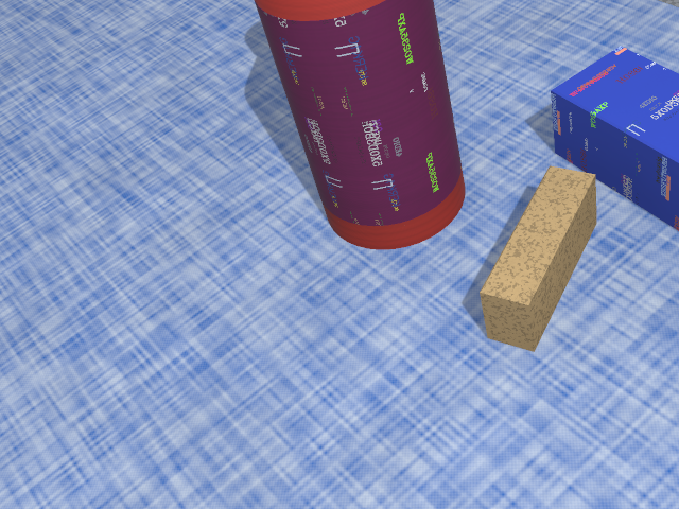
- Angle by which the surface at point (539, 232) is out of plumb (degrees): 90
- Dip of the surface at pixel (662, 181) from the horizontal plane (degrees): 90
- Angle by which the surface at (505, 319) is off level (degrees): 90
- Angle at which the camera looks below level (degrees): 45
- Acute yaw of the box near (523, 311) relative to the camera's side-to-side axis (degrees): 60
